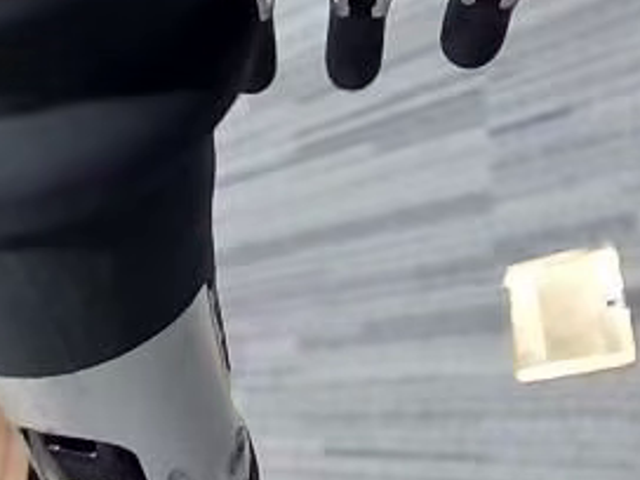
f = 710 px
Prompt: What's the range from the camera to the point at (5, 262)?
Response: 6.5 centimetres

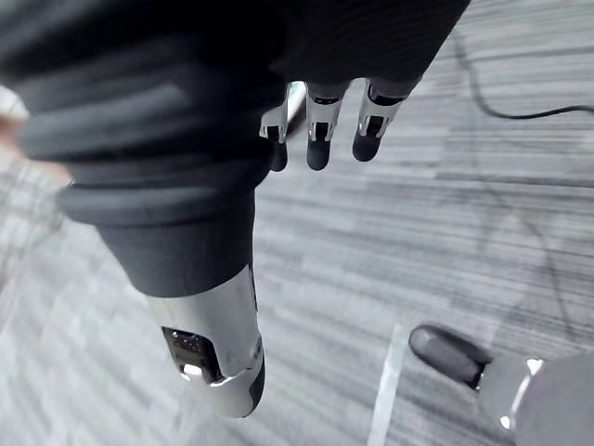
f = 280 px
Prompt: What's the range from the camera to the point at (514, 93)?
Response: 57.8 centimetres

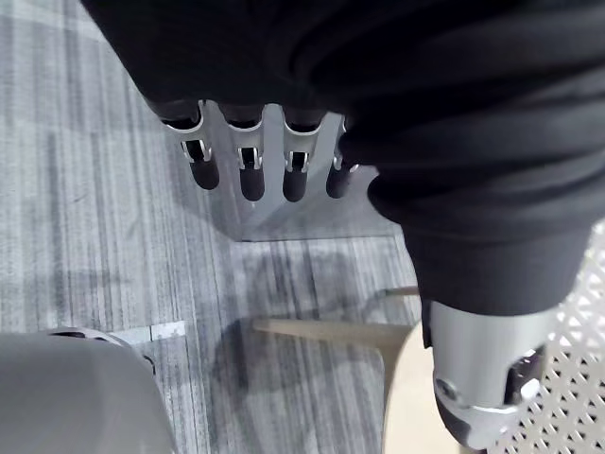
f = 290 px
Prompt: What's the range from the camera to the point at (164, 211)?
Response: 56.5 centimetres

